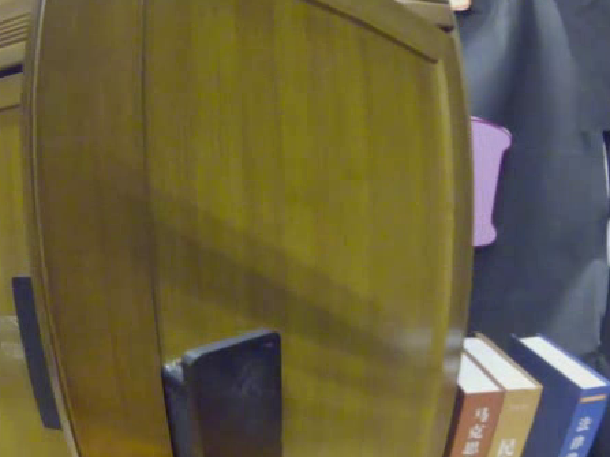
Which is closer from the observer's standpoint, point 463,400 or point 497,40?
point 463,400

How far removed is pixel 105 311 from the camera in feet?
0.404

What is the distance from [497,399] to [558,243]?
713 millimetres

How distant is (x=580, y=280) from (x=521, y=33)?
0.688m

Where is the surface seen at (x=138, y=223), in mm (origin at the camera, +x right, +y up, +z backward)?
(-53, 3, -133)

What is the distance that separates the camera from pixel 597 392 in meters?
0.324

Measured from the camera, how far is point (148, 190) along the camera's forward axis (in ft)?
0.445

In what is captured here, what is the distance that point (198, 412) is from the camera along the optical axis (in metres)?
0.102

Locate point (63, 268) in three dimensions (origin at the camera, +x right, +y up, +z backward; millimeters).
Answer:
(-71, -11, -114)

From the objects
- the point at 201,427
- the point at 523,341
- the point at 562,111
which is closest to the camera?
the point at 201,427

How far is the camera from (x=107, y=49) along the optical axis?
122 mm

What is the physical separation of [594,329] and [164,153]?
1098 millimetres

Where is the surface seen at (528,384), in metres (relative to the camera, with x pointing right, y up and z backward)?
(0.224, -0.156, -0.361)

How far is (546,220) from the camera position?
0.915 m

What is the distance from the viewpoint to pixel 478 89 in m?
0.919

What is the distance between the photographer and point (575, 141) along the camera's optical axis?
0.890 metres

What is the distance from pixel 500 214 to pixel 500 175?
0.335ft

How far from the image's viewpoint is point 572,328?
2.953 feet

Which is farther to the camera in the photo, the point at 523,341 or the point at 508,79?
the point at 508,79

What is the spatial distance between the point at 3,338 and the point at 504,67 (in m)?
1.104

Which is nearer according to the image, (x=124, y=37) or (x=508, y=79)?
(x=124, y=37)

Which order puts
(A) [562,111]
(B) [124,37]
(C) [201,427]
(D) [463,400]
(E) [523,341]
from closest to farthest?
1. (C) [201,427]
2. (B) [124,37]
3. (D) [463,400]
4. (E) [523,341]
5. (A) [562,111]
